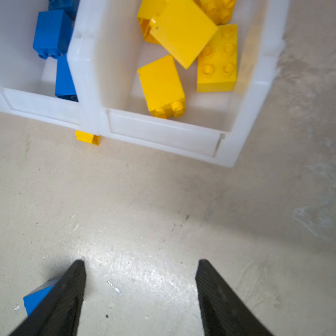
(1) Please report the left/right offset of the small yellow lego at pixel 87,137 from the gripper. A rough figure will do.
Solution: Left: 5 centimeters.
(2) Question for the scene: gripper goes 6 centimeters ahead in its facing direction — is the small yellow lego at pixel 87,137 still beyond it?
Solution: Yes.
